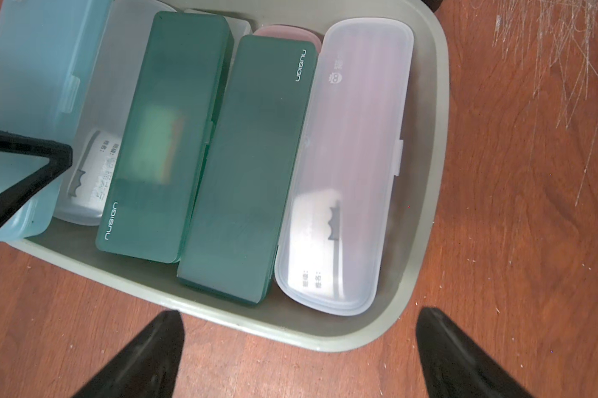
Looking down the gripper's axis, the fingertips are behind the storage box near column 439, row 113 by 0.133 m.
To face the pale blue pencil case near column 40, row 48 head-on, the hand should translate 0.186 m left and 0.069 m up.
The camera is separated from the pale blue pencil case near column 40, row 48 by 0.198 m.
Relative to the jaws, the side-to-side position of the storage box near column 439, row 113 is 0.092 m right.
Looking through the wrist camera, the vertical separation between the gripper's forward line and the storage box near column 439, row 113 is 0.030 m up.
